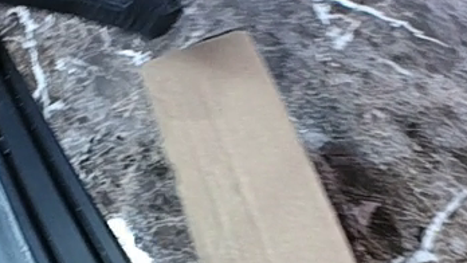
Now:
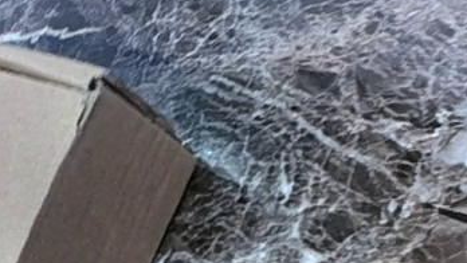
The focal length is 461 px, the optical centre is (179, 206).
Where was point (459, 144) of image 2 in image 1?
out of view
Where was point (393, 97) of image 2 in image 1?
out of view
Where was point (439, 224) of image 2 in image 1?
out of view
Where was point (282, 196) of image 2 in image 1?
out of view
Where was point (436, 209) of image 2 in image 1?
out of view
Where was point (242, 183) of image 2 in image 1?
out of view
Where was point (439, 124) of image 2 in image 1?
out of view
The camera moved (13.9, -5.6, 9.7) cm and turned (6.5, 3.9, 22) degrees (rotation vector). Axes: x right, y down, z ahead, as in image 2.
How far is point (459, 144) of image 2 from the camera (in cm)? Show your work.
Match in image 1: out of view, so can't triangulate
Estimated depth: about 10.7 cm
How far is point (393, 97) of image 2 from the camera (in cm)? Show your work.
Match in image 1: out of view, so can't triangulate
Estimated depth: about 11.7 cm
